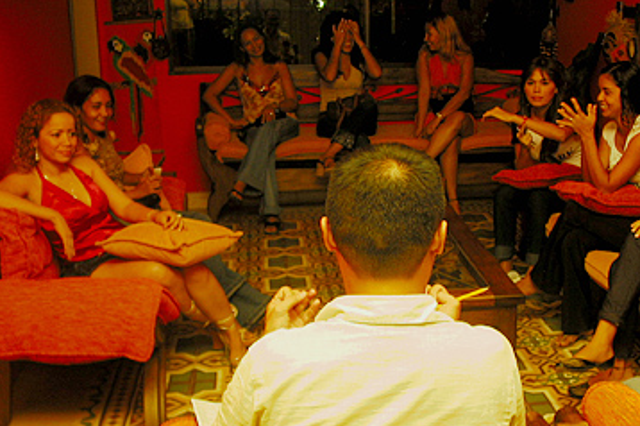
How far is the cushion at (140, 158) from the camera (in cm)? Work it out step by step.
Edge pixels: (141, 143), (141, 173)
Actual span ~ 14.9 cm
Apparent span = 173 - 143 = 30 px
Focal length ~ 760 px
Distance = focal length * actual span / apparent span = 760 * 14.9 / 30 = 377.5 cm
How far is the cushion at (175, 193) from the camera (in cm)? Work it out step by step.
Edge pixels: (174, 176), (174, 210)
Actual span ~ 18.1 cm
Apparent span = 210 - 176 = 34 px
Distance = focal length * actual span / apparent span = 760 * 18.1 / 34 = 404.6 cm
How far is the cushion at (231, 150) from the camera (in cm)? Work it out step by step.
Edge pixels: (221, 161), (244, 142)
Actual span ~ 20.6 cm
Apparent span = sqrt((244 - 221)**2 + (161 - 142)**2) = 30 px
Distance = focal length * actual span / apparent span = 760 * 20.6 / 30 = 521.9 cm
